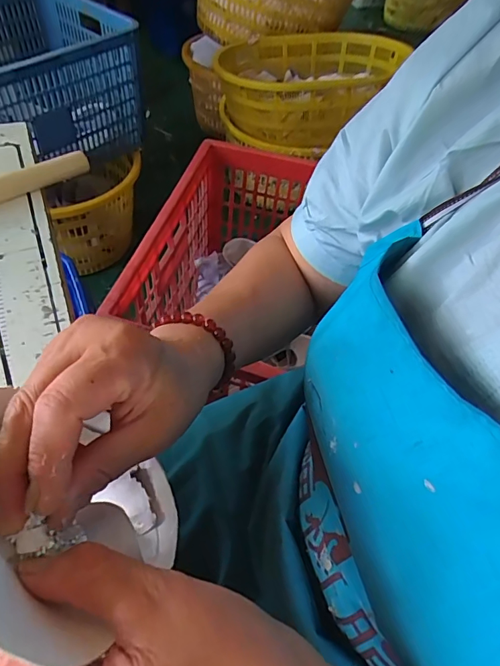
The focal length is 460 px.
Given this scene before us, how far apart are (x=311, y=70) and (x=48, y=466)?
1766 mm

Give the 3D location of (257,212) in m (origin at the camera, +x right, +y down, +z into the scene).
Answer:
(0.019, -0.324, 1.242)

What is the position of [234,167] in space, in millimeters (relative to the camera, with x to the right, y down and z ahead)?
(-39, -414, 1151)

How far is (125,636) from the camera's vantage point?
0.157 metres

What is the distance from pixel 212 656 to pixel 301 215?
299 millimetres

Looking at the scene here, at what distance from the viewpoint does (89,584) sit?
0.542 feet

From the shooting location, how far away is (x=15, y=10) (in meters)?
1.246

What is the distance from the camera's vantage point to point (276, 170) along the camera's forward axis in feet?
3.808

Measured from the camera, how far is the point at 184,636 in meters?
0.155

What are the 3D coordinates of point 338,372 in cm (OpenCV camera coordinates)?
(5.0, 2.2, 26.0)

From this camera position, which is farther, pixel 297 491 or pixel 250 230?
pixel 250 230

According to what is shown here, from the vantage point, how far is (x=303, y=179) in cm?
118.0

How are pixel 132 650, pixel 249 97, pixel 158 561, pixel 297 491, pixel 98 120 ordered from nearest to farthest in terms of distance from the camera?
pixel 132 650, pixel 158 561, pixel 297 491, pixel 98 120, pixel 249 97

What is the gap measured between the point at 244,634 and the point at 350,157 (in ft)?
0.900

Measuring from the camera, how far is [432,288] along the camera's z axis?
0.740 feet

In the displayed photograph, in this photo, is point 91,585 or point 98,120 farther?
point 98,120

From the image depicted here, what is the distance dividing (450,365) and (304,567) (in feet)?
0.675

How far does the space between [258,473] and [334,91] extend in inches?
48.36

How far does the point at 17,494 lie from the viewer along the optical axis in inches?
7.19

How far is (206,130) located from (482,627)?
6.536 ft

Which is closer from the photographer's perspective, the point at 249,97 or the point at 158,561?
the point at 158,561

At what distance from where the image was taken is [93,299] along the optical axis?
4.621 ft

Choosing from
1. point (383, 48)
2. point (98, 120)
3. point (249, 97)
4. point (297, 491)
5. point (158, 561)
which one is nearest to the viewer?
point (158, 561)
